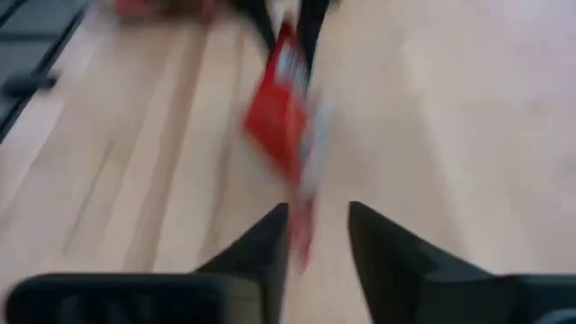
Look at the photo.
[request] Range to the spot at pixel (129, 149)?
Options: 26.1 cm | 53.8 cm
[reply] 26.1 cm
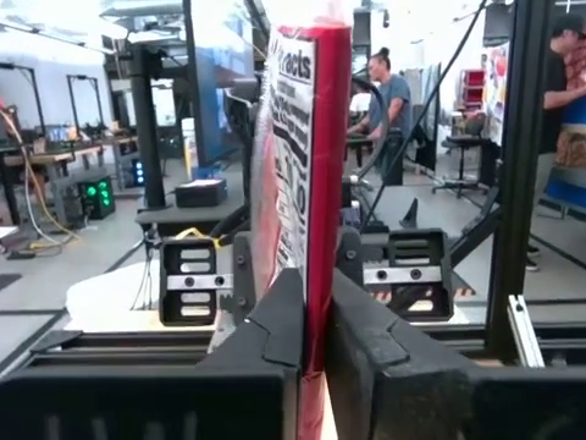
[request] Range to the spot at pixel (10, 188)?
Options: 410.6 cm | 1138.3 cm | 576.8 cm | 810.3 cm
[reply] 410.6 cm
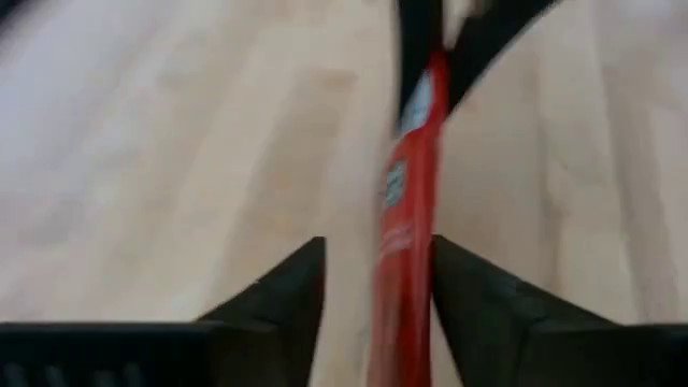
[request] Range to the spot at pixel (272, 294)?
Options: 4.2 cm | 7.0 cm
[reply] 7.0 cm
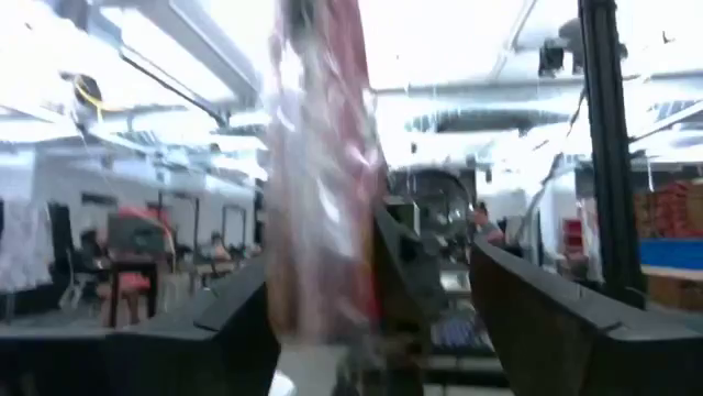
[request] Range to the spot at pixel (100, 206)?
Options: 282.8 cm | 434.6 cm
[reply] 434.6 cm
